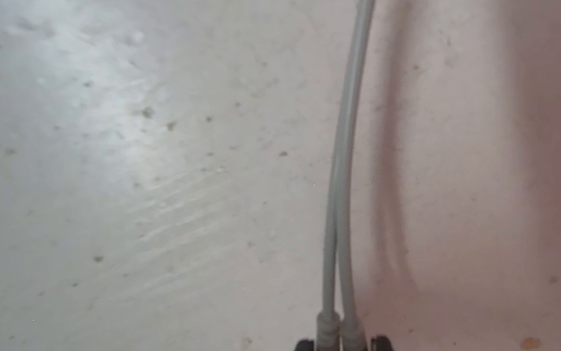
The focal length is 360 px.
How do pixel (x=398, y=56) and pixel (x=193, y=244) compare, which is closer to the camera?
pixel (x=398, y=56)
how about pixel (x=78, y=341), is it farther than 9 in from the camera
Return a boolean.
False
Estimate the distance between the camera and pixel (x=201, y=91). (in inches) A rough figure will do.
4
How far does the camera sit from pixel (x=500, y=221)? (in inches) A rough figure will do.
4
